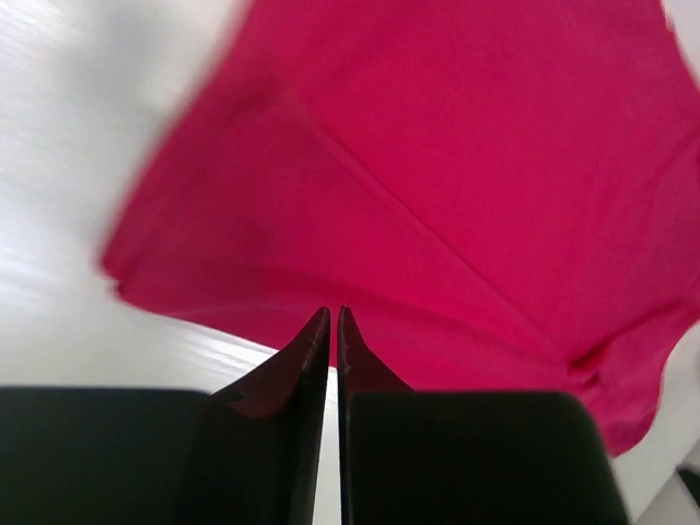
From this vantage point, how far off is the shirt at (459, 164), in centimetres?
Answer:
26.4 cm
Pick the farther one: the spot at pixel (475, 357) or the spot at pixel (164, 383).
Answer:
The spot at pixel (475, 357)
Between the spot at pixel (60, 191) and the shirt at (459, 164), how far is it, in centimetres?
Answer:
21.0 cm
